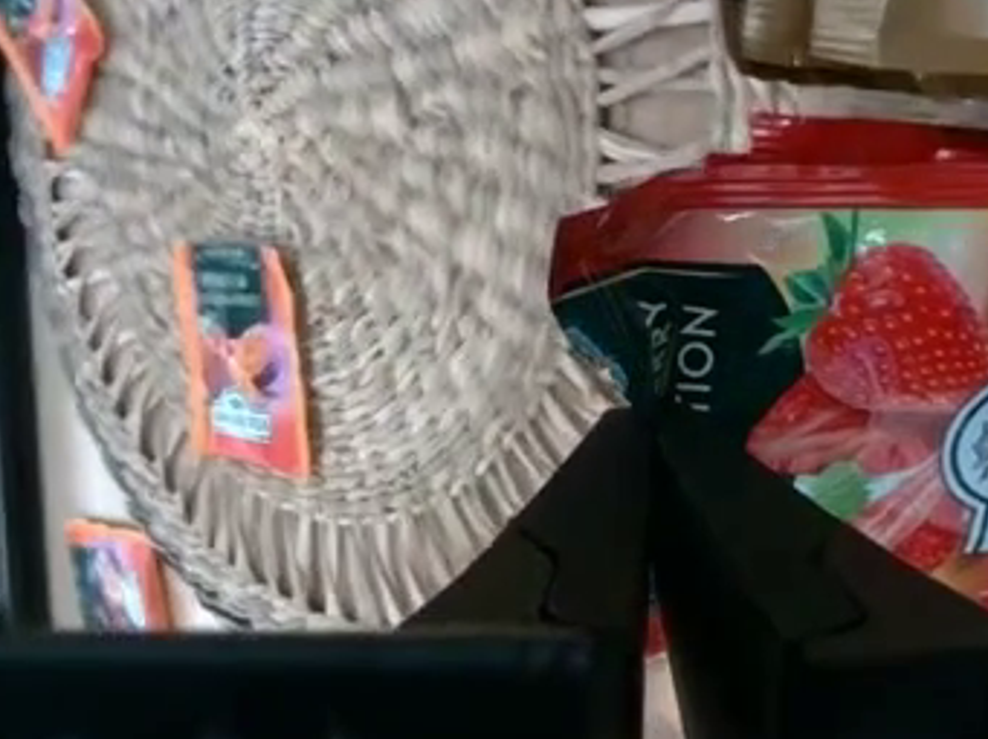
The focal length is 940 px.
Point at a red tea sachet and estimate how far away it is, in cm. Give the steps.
Pixel: (236, 308)
Edge pixels: (231, 245), (252, 464)
Size in the image = √((252 − 231)² + (464 − 245)²) = 220 px
Physical size ≈ 7.5 cm
Distance from the camera = focal length × physical size / size in the image = 940 × 7.5 / 220 = 32.0 cm
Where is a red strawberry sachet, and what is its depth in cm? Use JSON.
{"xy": [905, 314], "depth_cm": 10.5}
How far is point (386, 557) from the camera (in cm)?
29.0
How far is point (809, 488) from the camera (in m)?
0.11
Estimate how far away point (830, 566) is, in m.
0.07
